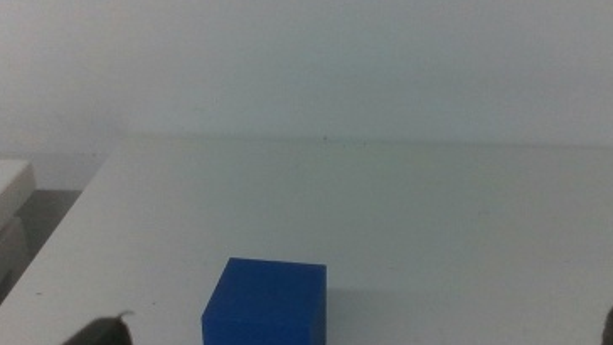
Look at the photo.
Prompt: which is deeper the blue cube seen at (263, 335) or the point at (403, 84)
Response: point at (403, 84)

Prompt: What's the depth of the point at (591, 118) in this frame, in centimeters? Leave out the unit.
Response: 61.7

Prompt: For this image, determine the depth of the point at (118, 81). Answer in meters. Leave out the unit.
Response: 0.644

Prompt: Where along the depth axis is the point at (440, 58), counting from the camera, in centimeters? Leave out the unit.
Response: 60.8

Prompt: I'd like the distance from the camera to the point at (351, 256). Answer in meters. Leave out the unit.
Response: 0.486

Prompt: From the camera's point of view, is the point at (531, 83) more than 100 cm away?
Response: no

